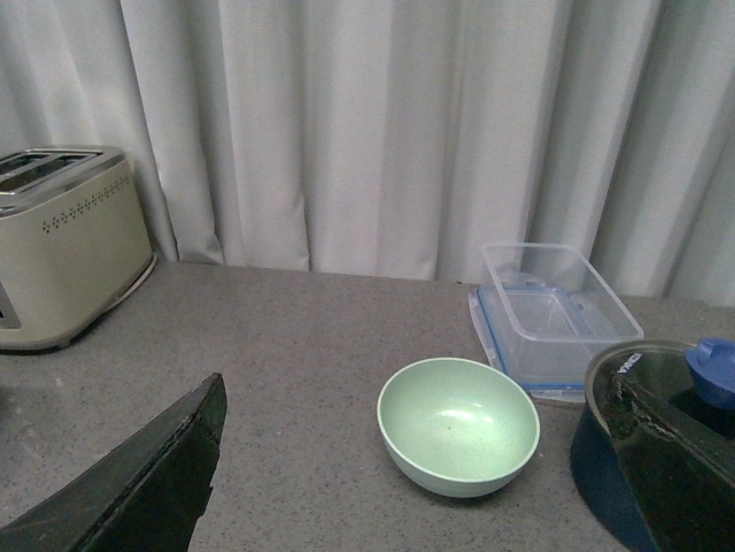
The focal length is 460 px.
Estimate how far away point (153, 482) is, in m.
0.072
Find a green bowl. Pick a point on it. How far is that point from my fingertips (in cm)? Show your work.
Where the fingertips would meet: pixel (403, 384), depth ≈ 10.0 cm
Green bowl: pixel (461, 428), depth ≈ 43.1 cm
Forward = object depth − fingertip depth = 43.1 − 10.0 = 33.1 cm
Right of the fingertips ≈ 8.0 cm
Down from the fingertips ≈ 11.6 cm
Straight-line distance = √(forward² + right² + down²) = √(33.1² + 8.0² + 11.6²) = 36.0 cm
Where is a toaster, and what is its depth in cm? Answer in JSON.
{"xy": [75, 244], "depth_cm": 53.2}
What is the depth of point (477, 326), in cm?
57.1
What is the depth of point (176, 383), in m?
0.493
